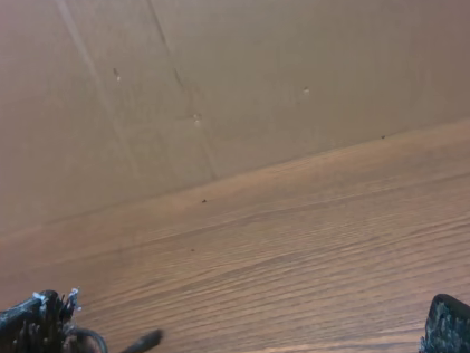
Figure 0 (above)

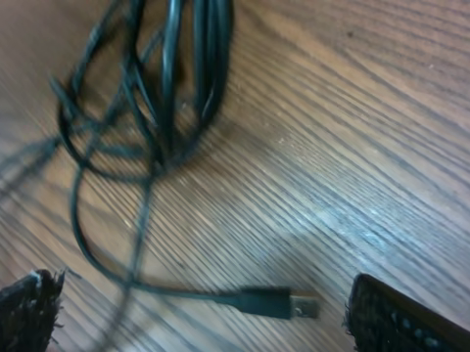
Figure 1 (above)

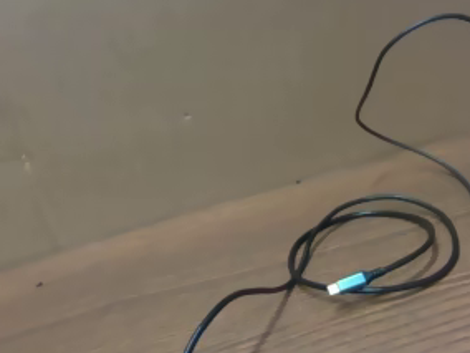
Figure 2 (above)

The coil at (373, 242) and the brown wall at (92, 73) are 33.9 centimeters apart.
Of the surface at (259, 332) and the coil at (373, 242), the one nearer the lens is the surface at (259, 332).
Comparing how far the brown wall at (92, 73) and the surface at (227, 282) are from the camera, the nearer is the surface at (227, 282).
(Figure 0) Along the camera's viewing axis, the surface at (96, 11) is 57.7 centimeters out.
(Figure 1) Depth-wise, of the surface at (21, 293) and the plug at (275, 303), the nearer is the surface at (21, 293).
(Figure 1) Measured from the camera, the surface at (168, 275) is 17.4 centimeters away.
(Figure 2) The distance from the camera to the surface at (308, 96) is 61.3 centimeters.
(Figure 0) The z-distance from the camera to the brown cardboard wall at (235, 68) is 58.4 centimeters.
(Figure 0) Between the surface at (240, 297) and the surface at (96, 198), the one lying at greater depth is the surface at (96, 198).
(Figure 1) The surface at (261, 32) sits 20.5 centimeters from the camera.
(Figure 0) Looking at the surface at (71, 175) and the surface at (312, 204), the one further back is the surface at (71, 175).
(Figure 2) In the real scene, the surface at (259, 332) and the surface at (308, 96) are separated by 30.1 centimeters, point to point.
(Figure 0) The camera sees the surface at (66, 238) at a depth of 66.4 centimeters.
